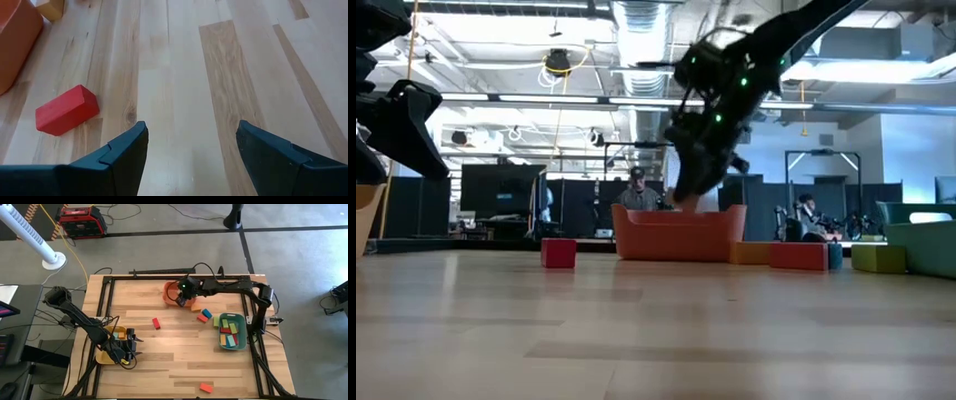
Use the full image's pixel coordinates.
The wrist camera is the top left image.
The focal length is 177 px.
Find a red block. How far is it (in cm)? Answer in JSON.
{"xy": [67, 109], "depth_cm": 19.5}
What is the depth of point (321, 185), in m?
0.051
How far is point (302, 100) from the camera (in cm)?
17.5
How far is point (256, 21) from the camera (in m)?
0.230
